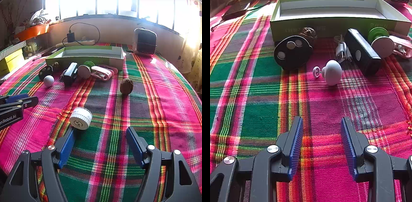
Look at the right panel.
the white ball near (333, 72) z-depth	5.7 inches
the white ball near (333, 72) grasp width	0.8 inches
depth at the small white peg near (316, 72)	6.5 inches
